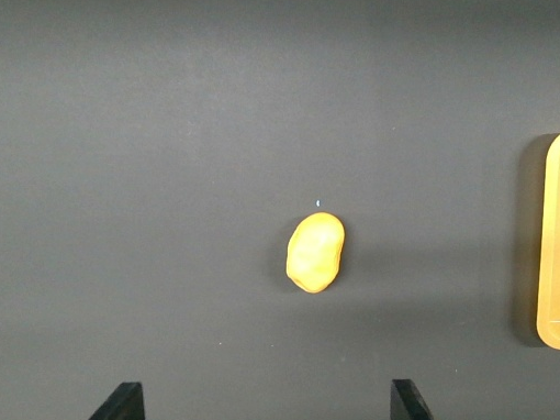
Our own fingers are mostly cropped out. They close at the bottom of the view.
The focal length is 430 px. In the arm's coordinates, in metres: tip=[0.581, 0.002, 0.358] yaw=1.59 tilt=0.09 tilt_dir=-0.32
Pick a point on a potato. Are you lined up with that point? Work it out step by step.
Potato: at (315, 253)
Going straight down, the gripper lands at: (294, 254)
Error right in the picture ≈ 0.024 m
Error up in the picture ≈ 0.002 m
Picture right, in the arm's axes = (cos(yaw), sin(yaw)) = (cos(1.59), sin(1.59)) = (-0.019, 1.000)
Picture up, in the arm's axes = (-sin(yaw), cos(yaw)) = (-1.000, -0.019)
Move = error right × picture right + error up × picture up = 0.024 × (-0.019, 1.000) + 0.002 × (-1.000, -0.019) = (-0.002, 0.024) m
Target = tip + move = (0.581, 0.002) + (-0.002, 0.024) = (0.579, 0.026) m
Distance to move = √((-0.002)² + 0.024²) = 0.024 m
Lined up (within 0.02 m)? 0.024 ≥ 0.02, so no
